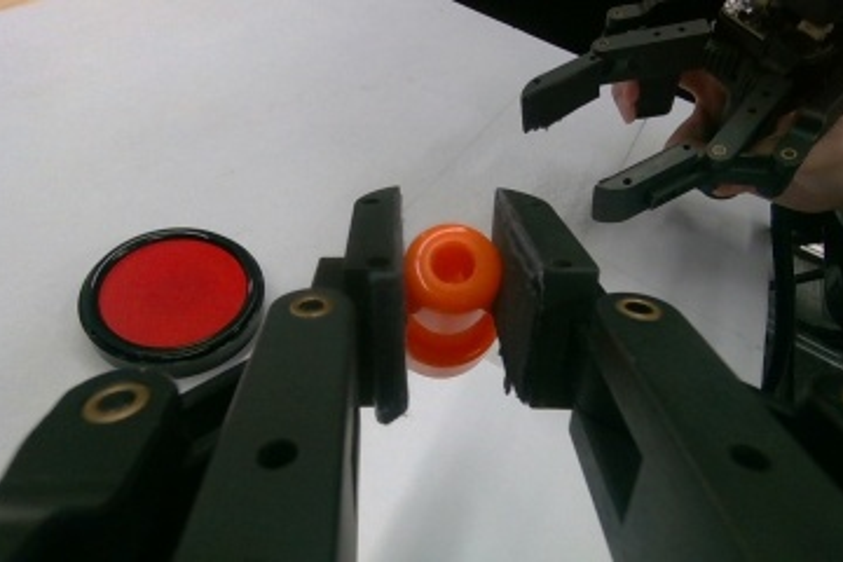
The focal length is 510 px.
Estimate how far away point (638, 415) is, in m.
0.063
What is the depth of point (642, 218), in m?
0.319
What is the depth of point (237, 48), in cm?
35.1
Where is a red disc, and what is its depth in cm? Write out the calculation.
Pixel: (176, 286)
Edge pixels: (99, 293), (249, 293)
Span in the image = 249 - 99 = 150 px
Real span ≈ 5.6 cm
Depth = focal length * real span / span in the image = 510 * 5.6 / 150 = 19.0 cm
